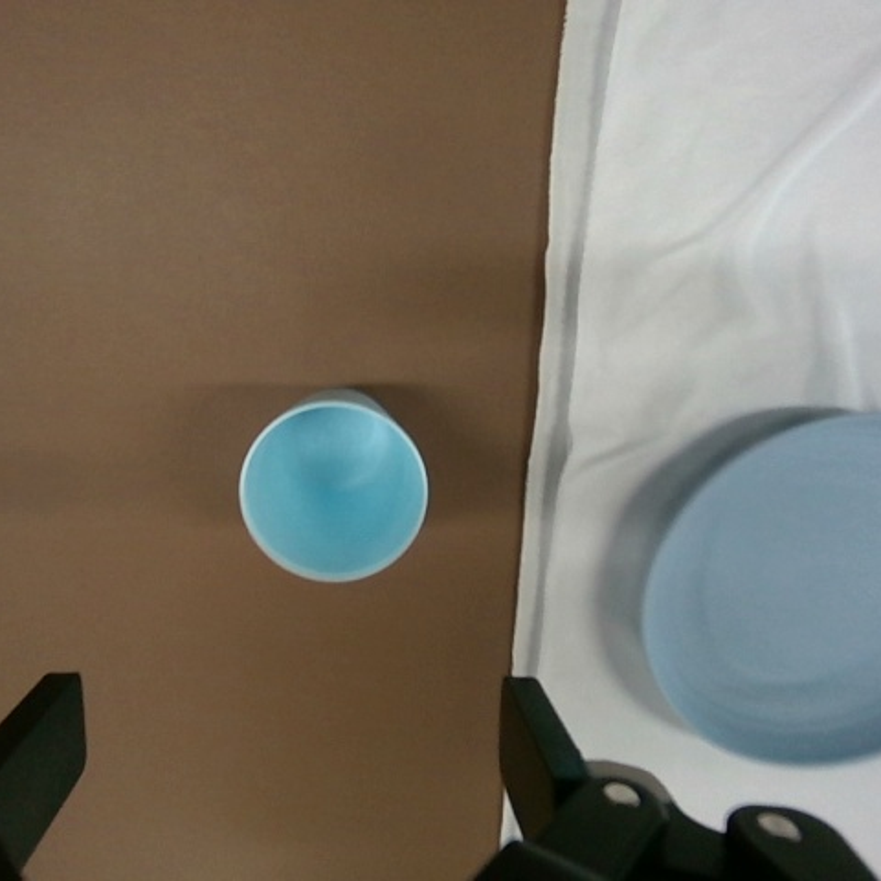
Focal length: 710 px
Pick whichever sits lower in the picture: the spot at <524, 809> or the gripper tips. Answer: In the picture, the spot at <524, 809> appears lower than the gripper tips.
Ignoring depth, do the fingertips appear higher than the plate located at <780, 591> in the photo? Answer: No.
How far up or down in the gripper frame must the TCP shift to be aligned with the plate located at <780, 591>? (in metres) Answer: It's 0.033 metres down.
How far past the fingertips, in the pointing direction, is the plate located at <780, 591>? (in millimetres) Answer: 212 millimetres from the fingertips.
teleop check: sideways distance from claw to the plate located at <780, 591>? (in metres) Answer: Roughly 0.248 metres to the right.
